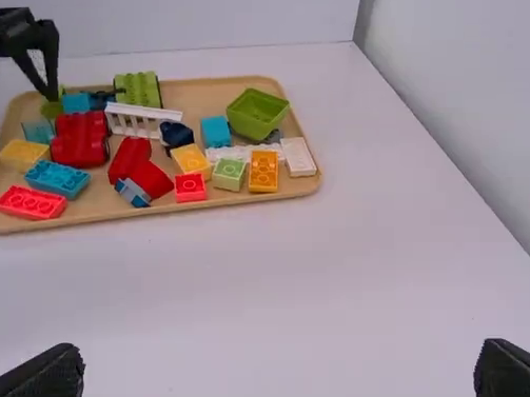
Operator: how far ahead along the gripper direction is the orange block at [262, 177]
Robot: 37.4 cm
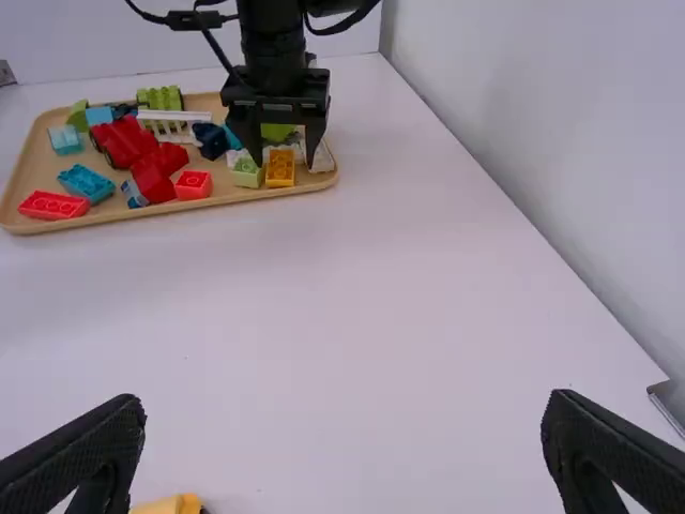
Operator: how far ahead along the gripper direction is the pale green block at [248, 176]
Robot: 41.1 cm
